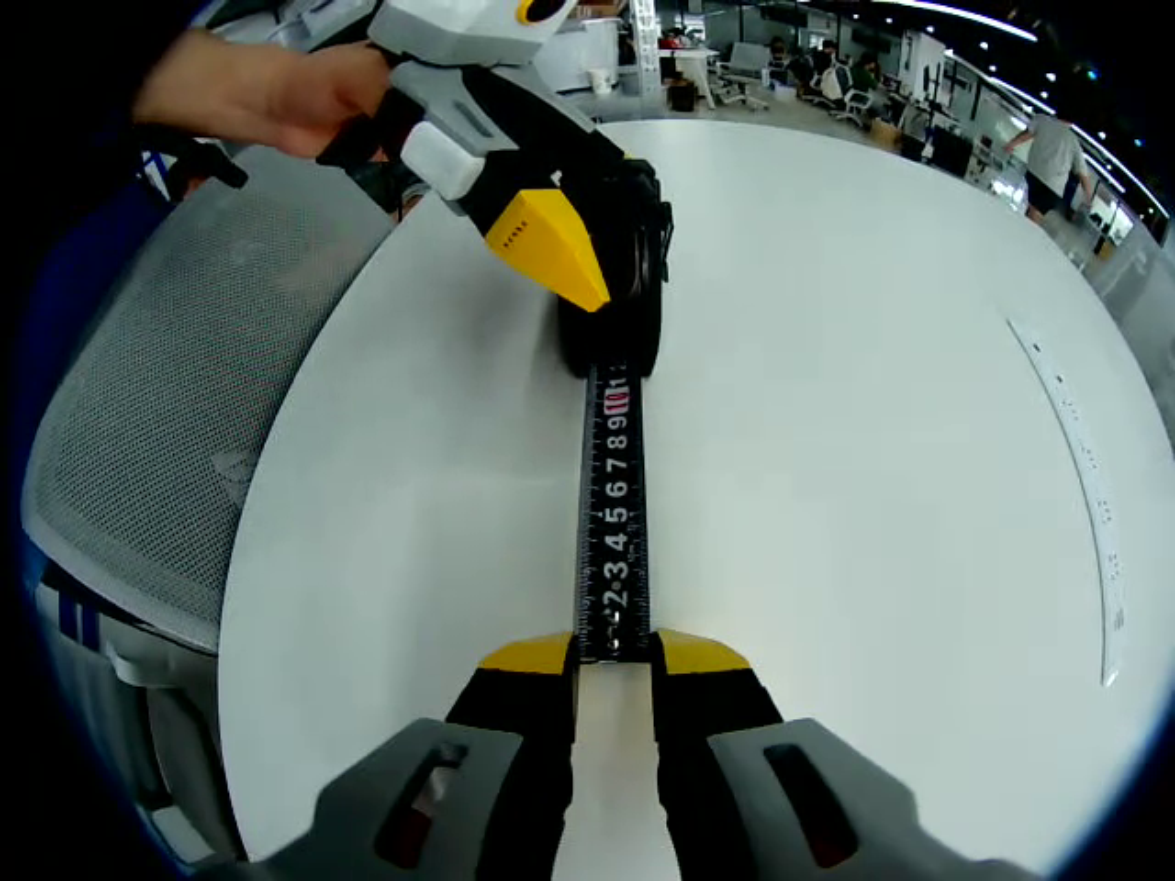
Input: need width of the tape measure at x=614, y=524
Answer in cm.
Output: roughly 2.1 cm
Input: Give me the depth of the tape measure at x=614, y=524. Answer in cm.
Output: Approximately 12.6 cm.
